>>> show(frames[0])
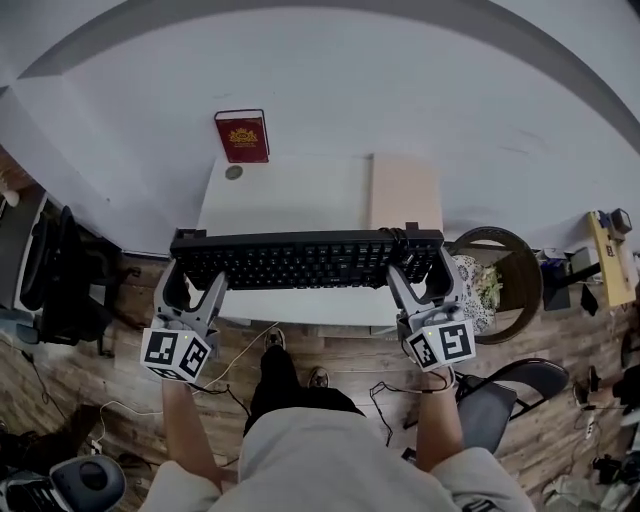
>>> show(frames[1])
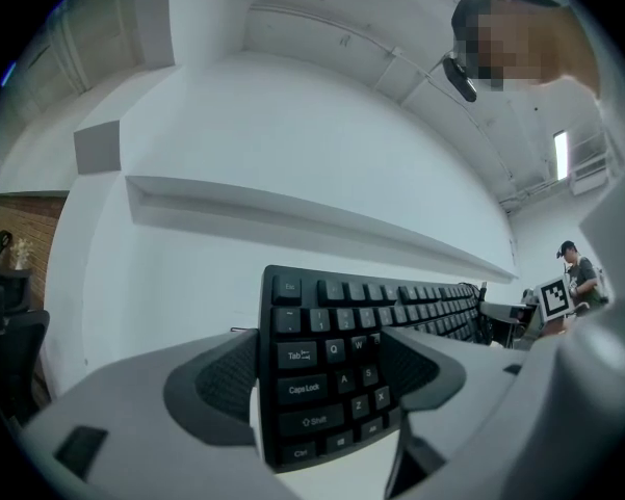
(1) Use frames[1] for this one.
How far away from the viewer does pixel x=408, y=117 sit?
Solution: 1.050 meters
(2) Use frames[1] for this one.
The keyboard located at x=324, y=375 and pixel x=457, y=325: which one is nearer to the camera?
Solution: the keyboard located at x=324, y=375
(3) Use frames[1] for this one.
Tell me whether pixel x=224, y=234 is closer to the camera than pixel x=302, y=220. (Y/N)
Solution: Y
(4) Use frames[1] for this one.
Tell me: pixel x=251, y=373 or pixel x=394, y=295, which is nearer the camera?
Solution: pixel x=251, y=373
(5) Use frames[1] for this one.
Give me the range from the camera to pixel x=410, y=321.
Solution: 0.115 meters
